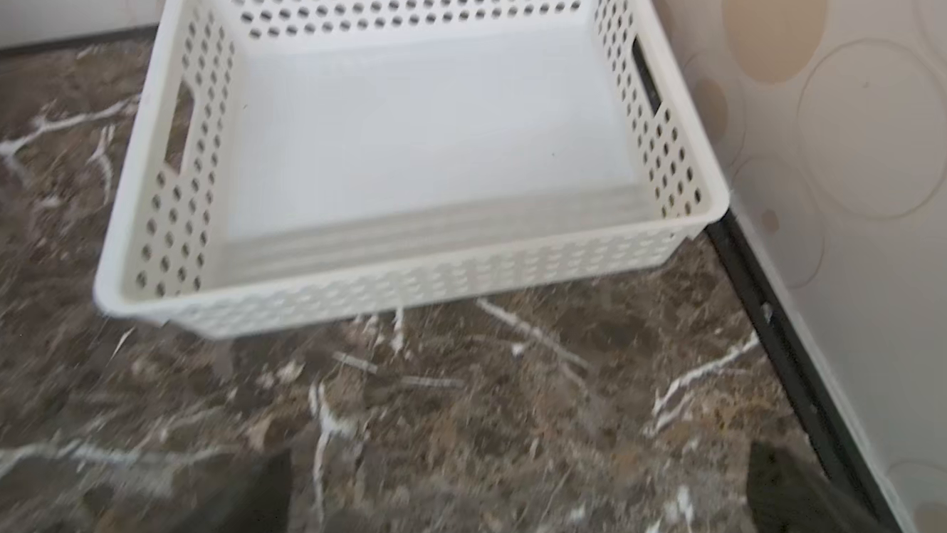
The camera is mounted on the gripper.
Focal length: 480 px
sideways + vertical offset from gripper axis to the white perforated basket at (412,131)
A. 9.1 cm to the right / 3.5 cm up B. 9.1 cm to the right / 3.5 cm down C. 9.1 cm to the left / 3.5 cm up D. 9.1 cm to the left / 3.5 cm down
D.
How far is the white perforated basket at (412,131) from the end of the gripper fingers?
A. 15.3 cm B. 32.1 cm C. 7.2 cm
B.
